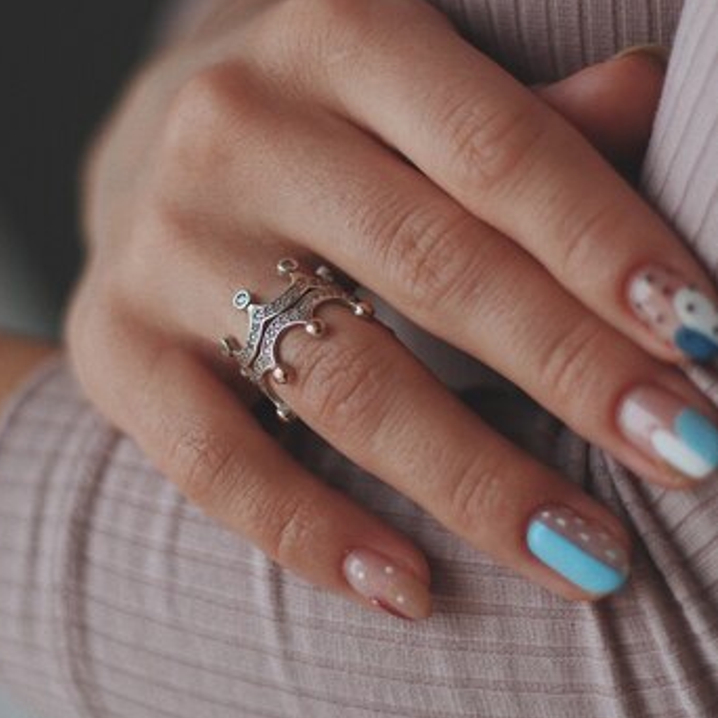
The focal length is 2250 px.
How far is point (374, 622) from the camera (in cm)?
30.9
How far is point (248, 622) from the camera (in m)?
0.32
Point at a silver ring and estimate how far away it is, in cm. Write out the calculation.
Pixel: (286, 320)
Edges: (244, 374), (328, 267)
Size in pixels = sqrt((328 - 244)^2 + (374 - 267)^2) = 136 px
Actual size: about 1.9 cm
Depth = focal length * actual size / size in pixels = 2250 * 1.9 / 136 = 31.4 cm
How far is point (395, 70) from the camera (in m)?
0.31
